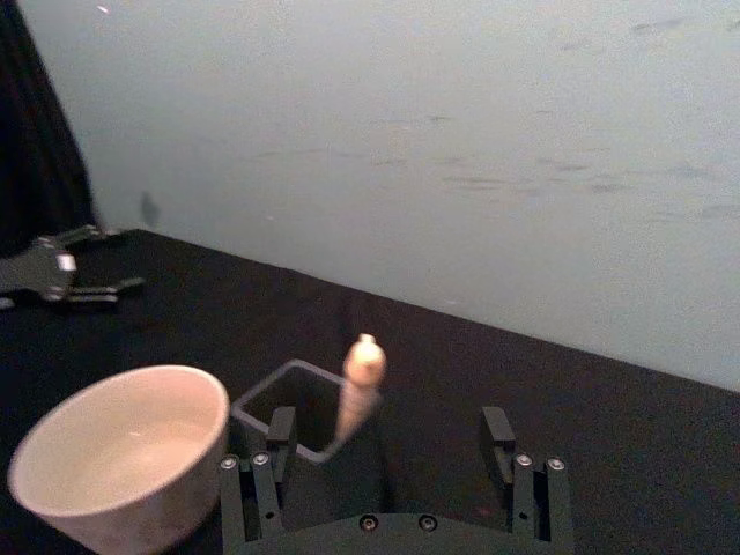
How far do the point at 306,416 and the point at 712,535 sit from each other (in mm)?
264

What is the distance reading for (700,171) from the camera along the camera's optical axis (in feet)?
1.125

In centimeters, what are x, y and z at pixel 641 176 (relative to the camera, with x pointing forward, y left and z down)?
(36.7, -22.2, -8.3)

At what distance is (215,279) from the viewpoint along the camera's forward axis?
659 millimetres

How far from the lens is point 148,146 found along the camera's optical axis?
76.3cm

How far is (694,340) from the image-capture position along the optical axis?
39.5 cm

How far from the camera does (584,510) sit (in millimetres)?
305

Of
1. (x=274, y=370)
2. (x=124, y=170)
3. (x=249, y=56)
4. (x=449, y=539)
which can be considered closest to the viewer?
(x=449, y=539)

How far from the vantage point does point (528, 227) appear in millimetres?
440

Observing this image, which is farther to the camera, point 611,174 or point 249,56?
point 249,56

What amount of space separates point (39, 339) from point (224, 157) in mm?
333

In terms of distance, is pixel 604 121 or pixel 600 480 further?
pixel 604 121

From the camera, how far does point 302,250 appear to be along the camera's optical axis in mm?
645

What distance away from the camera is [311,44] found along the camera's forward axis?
49.5 centimetres

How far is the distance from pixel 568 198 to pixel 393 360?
22.5cm

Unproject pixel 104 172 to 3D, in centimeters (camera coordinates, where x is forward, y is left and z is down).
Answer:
(89.2, 52.0, -20.7)

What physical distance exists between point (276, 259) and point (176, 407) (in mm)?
351

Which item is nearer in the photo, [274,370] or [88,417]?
[88,417]

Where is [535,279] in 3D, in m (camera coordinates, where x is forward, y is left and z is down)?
(0.458, -0.169, 0.001)

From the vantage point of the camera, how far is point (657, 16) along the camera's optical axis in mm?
320

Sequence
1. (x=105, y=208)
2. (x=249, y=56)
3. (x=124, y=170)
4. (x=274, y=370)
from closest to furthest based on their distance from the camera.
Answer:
(x=274, y=370) < (x=249, y=56) < (x=124, y=170) < (x=105, y=208)

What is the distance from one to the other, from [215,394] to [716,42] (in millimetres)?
428

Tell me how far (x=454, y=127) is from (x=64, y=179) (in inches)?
33.13
